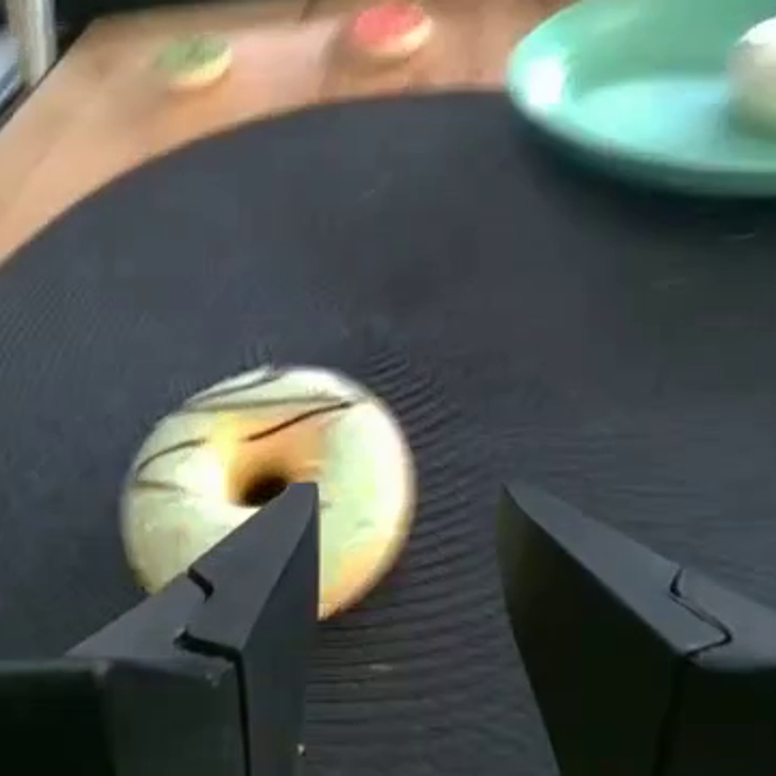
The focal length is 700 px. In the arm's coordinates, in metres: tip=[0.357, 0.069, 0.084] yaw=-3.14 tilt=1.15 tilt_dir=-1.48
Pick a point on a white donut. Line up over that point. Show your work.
White donut: at (281, 427)
Spot straight below the gripper: (461, 720)
Error right in the image ≈ -0.042 m
Error up in the image ≈ 0.069 m
Image right, in the arm's axes = (cos(yaw), sin(yaw)) = (cos(-3.14), sin(-3.14)) = (-1.000, -0.002)
Image up, in the arm's axes = (-sin(yaw), cos(yaw)) = (0.002, -1.000)
Move = error right · image right + error up · image up = -0.042 · (-1.000, -0.002) + 0.069 · (0.002, -1.000) = (0.042, -0.069) m
New position = tip + move = (0.357, 0.069) + (0.042, -0.069) = (0.399, 0.000) m
Length of the move = √(0.042² + (-0.069)²) = 0.081 m
Lined up before the move (within 0.02 m)? 0.081 ≥ 0.02, so no
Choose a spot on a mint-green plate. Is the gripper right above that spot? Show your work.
Mint-green plate: at (615, 72)
Spot straight below the gripper: (461, 720)
Error right in the image ≈ 0.116 m
Error up in the image ≈ 0.320 m
Image right, in the arm's axes = (cos(yaw), sin(yaw)) = (cos(-3.14), sin(-3.14)) = (-1.000, -0.002)
Image up, in the arm's axes = (-sin(yaw), cos(yaw)) = (0.002, -1.000)
Move = error right · image right + error up · image up = 0.116 · (-1.000, -0.002) + 0.320 · (0.002, -1.000) = (-0.115, -0.320) m
New position = tip + move = (0.357, 0.069) + (-0.115, -0.320) = (0.242, -0.251) m
Length of the move = √((-0.115)² + (-0.320)²) = 0.340 m
Lined up (within 0.02 m)? 0.340 ≥ 0.02, so no
